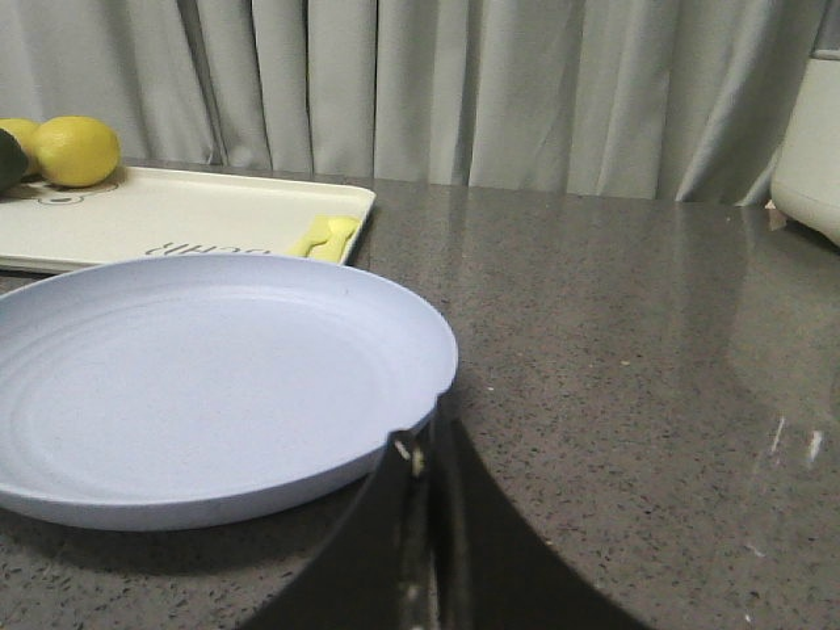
To grab the plate located at <181, 393>, do I steer left or right?
Left.
Depth reading at the plate located at <181, 393>?
304 millimeters.
